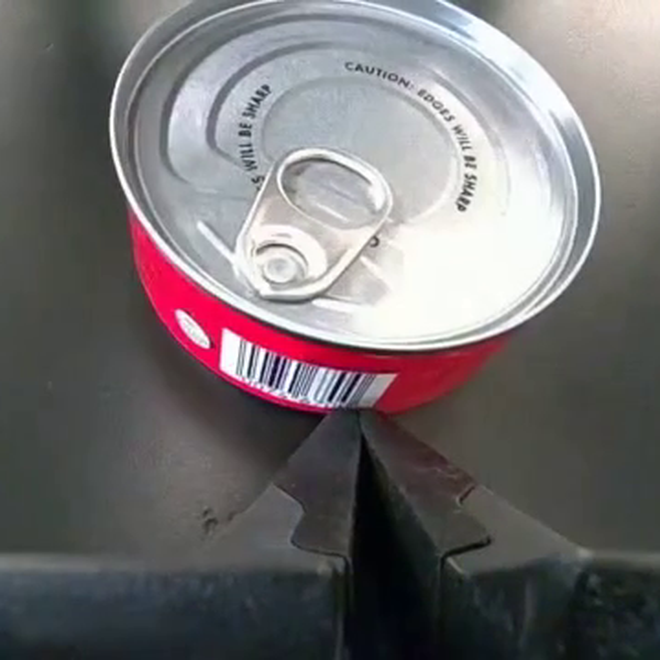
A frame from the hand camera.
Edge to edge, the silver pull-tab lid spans 2.0 centimeters.
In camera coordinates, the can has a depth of 10.7 centimeters.
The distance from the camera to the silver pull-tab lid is 10.0 centimeters.
